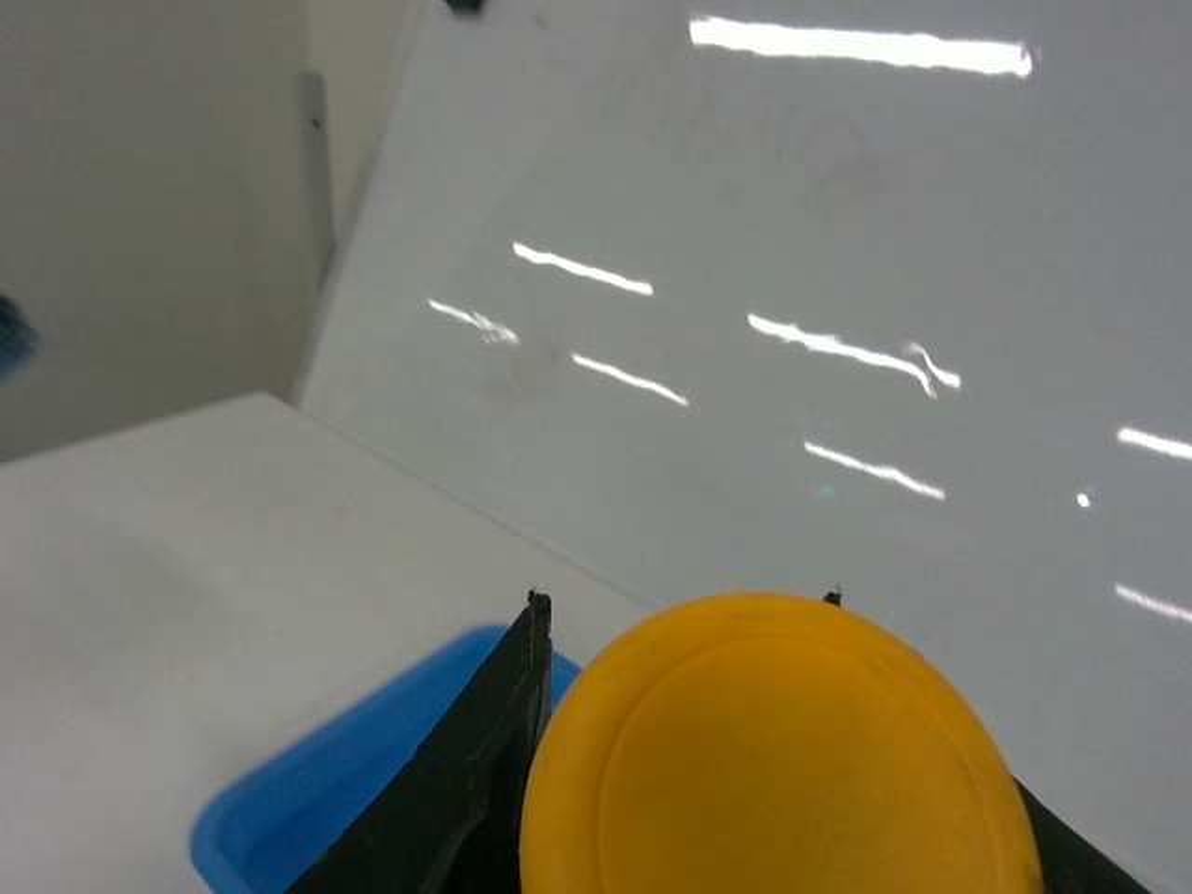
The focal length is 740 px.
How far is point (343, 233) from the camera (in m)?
0.94
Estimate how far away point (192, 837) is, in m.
0.42
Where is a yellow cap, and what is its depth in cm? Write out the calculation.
Position in the image: (755, 744)
Endpoints: (541, 744), (993, 744)
Span in pixels = 993 - 541 = 452 px
Physical span ≈ 4.0 cm
Depth = focal length × physical span / span in pixels = 740 × 4.0 / 452 = 6.5 cm
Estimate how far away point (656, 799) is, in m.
0.06
